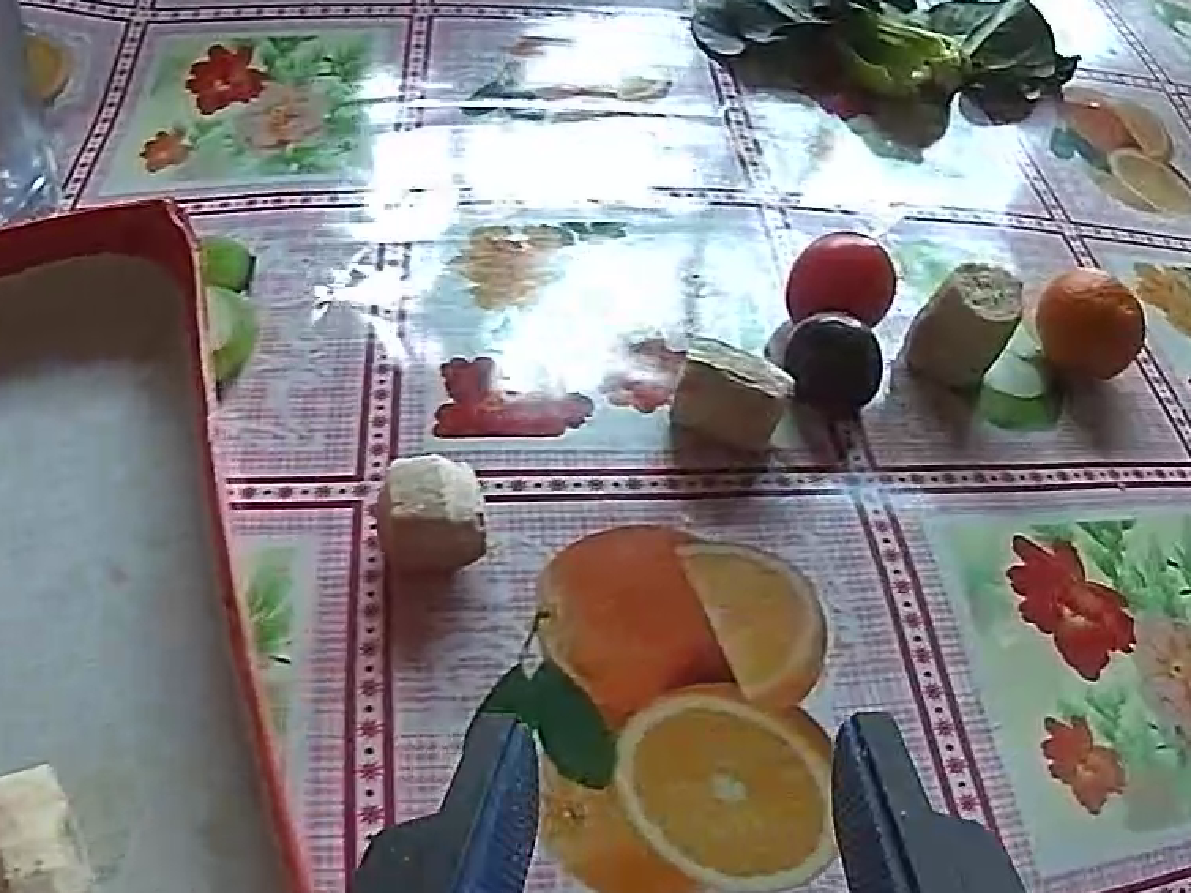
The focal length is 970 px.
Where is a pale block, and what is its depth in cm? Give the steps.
Position in the image: (731, 395)
Edges: (676, 378), (783, 416)
Size in the image = √((783 − 676)² + (416 − 378)²) = 114 px
Actual size ≈ 2.8 cm
Distance = focal length × actual size ÷ size in the image = 970 × 2.8 ÷ 114 = 23.8 cm
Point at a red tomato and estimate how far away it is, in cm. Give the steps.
Position in the image: (840, 276)
Edges: (788, 277), (897, 281)
Size in the image = √((897 − 788)² + (281 − 277)²) = 109 px
Actual size ≈ 3.2 cm
Distance = focal length × actual size ÷ size in the image = 970 × 3.2 ÷ 109 = 28.5 cm
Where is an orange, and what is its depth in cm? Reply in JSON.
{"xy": [1089, 324], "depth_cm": 27.6}
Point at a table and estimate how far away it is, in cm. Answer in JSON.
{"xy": [1108, 623], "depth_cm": 23.4}
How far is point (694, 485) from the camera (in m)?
0.24
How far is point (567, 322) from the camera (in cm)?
27.2
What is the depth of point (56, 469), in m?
0.21
